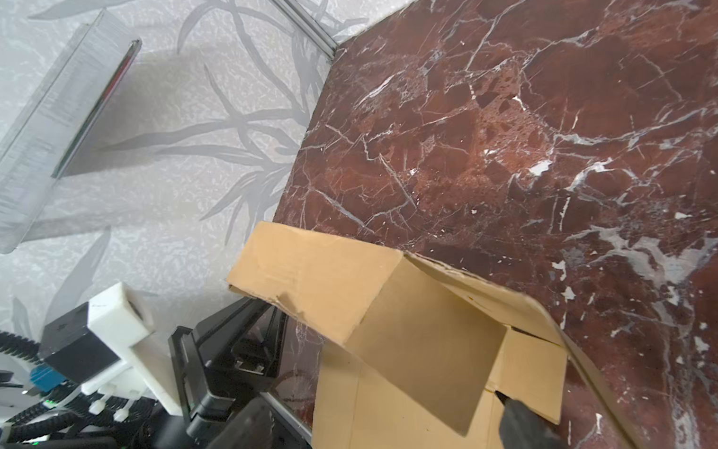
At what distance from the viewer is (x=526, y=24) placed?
0.40 m

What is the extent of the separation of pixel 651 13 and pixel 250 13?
74.1cm

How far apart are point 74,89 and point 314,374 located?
0.52 meters

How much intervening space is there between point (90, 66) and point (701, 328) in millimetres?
750

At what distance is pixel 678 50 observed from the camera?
26.5 centimetres

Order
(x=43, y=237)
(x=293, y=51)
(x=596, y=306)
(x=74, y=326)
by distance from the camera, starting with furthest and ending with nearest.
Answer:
1. (x=293, y=51)
2. (x=43, y=237)
3. (x=596, y=306)
4. (x=74, y=326)

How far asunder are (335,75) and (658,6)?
0.59 m

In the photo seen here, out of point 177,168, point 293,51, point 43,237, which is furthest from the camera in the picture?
point 293,51

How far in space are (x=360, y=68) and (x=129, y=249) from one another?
0.56 metres

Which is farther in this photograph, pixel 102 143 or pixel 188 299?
pixel 188 299

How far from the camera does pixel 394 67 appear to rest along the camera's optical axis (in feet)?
1.94

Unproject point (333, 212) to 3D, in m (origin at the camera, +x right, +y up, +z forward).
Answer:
(-0.042, 0.018, 0.556)

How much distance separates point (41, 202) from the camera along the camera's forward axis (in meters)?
0.48

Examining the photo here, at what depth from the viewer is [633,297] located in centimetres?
22.6

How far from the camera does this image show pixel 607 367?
22.2 centimetres

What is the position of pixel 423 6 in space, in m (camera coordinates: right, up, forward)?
(0.122, 0.377, 0.594)

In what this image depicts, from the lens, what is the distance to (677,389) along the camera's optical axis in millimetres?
193

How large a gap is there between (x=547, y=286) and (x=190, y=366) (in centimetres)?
29.6

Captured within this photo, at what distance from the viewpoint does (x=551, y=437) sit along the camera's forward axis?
72mm

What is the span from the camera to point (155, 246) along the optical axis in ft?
2.17

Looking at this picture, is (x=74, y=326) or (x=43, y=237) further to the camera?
(x=43, y=237)

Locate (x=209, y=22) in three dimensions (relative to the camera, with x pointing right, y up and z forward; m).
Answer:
(-0.309, 0.394, 0.702)

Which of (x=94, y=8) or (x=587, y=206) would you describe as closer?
(x=587, y=206)
